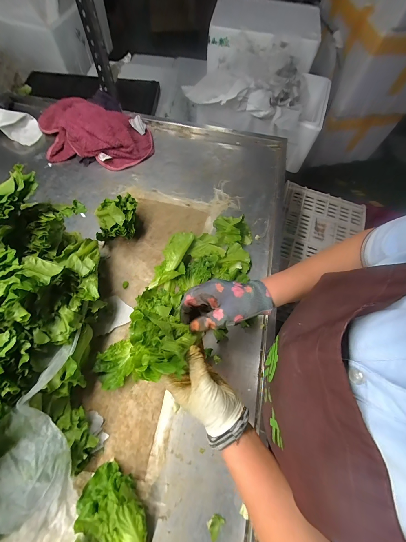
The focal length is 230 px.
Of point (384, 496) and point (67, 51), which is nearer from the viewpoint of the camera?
point (384, 496)

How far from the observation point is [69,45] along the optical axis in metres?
1.236

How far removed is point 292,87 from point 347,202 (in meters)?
0.453

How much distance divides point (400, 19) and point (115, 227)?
1.282 metres

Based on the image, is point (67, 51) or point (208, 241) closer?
point (208, 241)

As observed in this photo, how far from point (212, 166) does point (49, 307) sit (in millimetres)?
522

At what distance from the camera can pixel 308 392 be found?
206 millimetres

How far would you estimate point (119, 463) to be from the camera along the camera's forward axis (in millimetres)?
386

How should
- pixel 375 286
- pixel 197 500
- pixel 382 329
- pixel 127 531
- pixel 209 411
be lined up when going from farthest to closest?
pixel 197 500
pixel 127 531
pixel 209 411
pixel 375 286
pixel 382 329

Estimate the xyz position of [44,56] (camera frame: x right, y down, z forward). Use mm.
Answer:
(-835, -1131, 1224)

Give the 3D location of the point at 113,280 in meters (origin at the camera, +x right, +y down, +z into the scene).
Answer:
(-0.195, 0.020, 0.508)

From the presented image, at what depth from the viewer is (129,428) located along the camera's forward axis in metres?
0.407

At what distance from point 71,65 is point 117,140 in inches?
46.66

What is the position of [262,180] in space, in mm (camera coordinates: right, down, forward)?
(164, -249, 641)

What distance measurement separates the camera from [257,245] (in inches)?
21.75

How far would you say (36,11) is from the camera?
44.84 inches

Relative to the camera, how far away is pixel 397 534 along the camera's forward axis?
13.7cm

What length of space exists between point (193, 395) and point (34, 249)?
1.078ft

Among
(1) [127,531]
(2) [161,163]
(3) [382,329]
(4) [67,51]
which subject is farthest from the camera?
(4) [67,51]

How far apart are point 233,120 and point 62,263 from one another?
0.705 m

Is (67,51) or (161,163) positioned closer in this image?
(161,163)

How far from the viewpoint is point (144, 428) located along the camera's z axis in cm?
40.7

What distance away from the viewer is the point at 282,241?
2.708 feet
